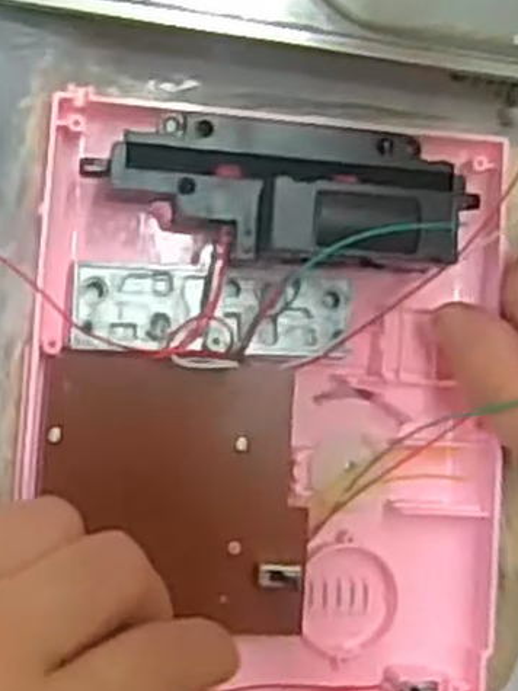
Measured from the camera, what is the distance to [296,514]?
30.6 cm

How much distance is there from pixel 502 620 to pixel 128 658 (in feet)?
0.379

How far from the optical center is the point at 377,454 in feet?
1.039

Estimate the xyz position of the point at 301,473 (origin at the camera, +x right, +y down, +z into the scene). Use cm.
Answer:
(1.2, 3.6, 31.6)

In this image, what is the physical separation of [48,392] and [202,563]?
0.063 m

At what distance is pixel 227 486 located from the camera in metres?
0.303

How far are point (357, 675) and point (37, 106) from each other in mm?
181

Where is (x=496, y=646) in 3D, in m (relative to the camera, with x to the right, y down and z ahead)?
(0.066, 0.083, 0.312)

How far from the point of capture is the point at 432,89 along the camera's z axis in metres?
0.353

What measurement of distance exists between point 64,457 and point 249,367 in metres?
0.056

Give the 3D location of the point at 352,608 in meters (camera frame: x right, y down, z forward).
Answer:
(0.027, 0.075, 0.317)

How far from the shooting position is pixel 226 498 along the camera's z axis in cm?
30.2

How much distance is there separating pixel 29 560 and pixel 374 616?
11.0cm

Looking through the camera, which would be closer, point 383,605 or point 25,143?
point 25,143

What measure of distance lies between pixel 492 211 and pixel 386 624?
12.3 centimetres

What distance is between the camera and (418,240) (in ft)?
0.920

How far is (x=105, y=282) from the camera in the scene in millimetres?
293

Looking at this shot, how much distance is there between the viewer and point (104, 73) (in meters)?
0.299

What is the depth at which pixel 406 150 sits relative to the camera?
298 mm

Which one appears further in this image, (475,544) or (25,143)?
(475,544)
